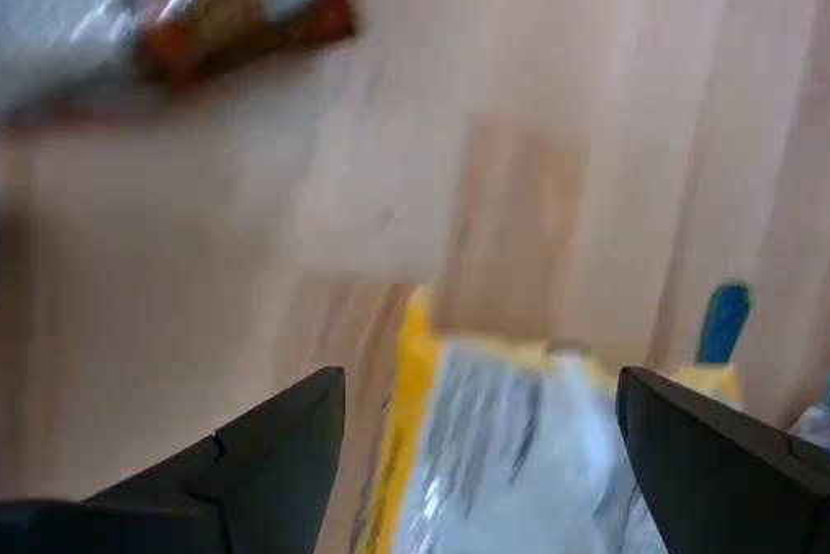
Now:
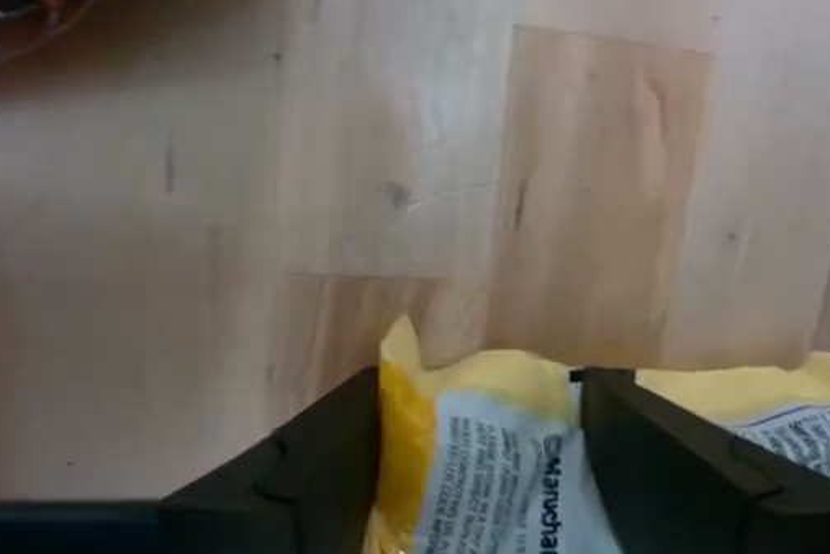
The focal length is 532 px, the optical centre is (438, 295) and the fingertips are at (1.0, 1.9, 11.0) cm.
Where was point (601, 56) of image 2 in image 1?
[522, 141]
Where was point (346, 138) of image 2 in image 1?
[356, 178]
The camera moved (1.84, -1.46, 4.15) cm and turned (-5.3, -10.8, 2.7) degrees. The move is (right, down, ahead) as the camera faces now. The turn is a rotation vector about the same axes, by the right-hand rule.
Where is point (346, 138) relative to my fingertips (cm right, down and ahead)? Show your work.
Same point in image 1: (356, 178)
Lens distortion: small
With the camera's turn undone = (356, 178) rotated by (5.3, 10.8, -2.7) degrees = (450, 129)
Shift in x = 450 - 346 = 104 px
Pixels from centre = 450 - 438 = 12 px
Depth = (focal length * move right - pixels from centre * move ahead) / shift = (532 * 1.84 - 12 * 4.15) / 104 = (978.88 - 49.8) / 104 = 929.08 / 104 = 8.9 cm
Right of the camera = (x - centre x) * depth / focal length = (346 - 438) * 8.9 / 532 = -1.5 cm
Down from the camera = (y - centre y) * depth / focal length = (138 - 295) * 8.9 / 532 = -2.6 cm
From the fingertips = (right, down, depth) - fingertips = (-1.5, -2.6, 8.9) - (1.0, 1.9, 11.0) = (-2.5, -4.5, -2.1) cm
Between the fingers? no
